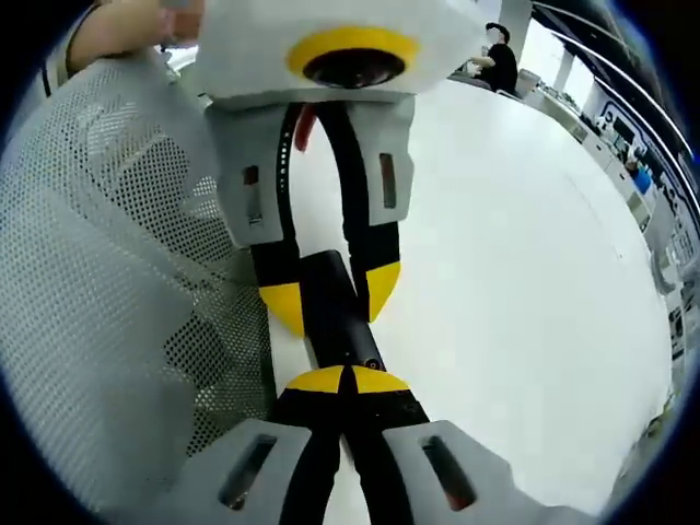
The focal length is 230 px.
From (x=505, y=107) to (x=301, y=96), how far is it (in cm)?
75.4

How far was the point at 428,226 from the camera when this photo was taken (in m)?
0.196

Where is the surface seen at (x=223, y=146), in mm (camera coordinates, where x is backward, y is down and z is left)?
(-67, -42, 45)

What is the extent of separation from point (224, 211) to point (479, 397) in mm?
190

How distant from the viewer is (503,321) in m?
0.153

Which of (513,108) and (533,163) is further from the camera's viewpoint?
(513,108)

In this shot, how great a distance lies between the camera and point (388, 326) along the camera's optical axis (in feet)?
0.499

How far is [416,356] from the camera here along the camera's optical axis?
14.2cm

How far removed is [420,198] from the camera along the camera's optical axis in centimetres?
21.4

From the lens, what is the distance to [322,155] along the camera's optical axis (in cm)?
24.2

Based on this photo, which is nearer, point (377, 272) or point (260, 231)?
point (260, 231)

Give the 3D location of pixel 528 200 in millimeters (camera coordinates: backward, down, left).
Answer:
(-230, -82, -241)

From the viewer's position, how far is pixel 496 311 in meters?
0.158

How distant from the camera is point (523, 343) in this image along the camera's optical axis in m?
0.143

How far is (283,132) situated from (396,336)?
136 millimetres

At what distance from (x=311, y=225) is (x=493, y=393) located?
0.656 ft

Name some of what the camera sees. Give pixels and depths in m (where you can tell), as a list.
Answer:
- person [503,60]
- remote [341,328]: 0.130 m

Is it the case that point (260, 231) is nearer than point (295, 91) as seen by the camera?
No
